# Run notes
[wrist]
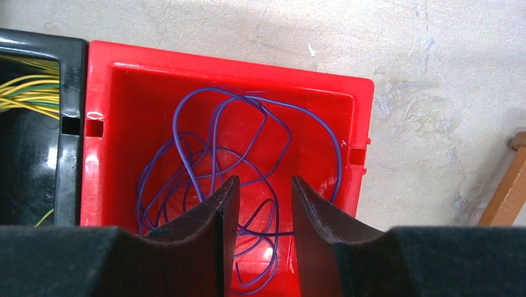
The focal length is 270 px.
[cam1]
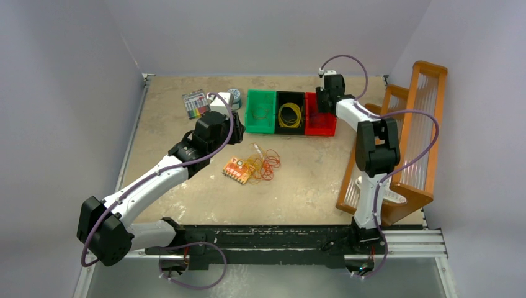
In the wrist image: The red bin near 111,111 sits 0.109 meters from the camera.
